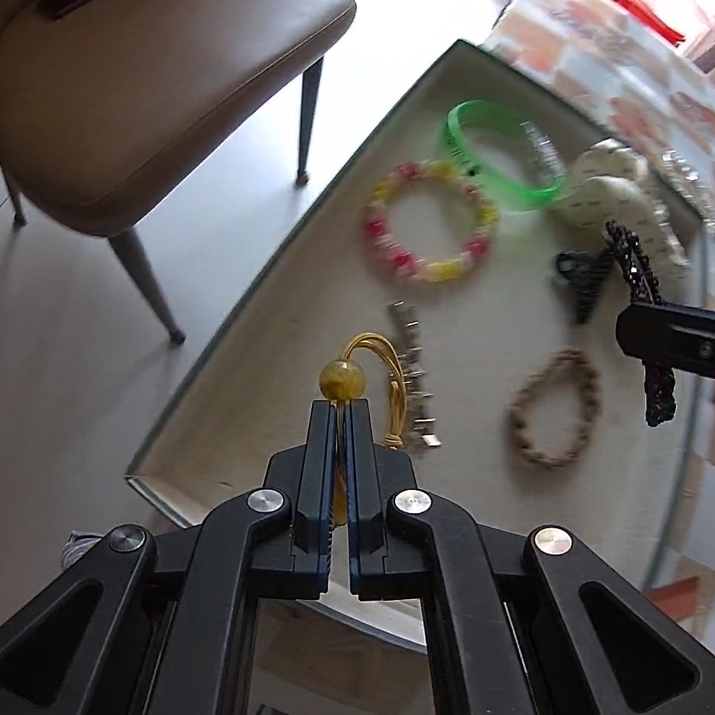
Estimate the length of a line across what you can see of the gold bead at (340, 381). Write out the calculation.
Actual size ≈ 1.4 cm
Edge pixels: (318, 381), (365, 381)
Apparent size = 365 - 318 = 47 px
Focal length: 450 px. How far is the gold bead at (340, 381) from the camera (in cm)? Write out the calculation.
Distance = focal length * actual size / apparent size = 450 * 1.4 / 47 = 13.4 cm
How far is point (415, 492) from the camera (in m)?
0.081
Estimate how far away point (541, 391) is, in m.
0.189
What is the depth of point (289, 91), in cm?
98.5
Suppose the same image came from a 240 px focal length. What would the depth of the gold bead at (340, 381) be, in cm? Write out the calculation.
Distance = focal length * actual size / apparent size = 240 * 1.4 / 47 = 7.1 cm
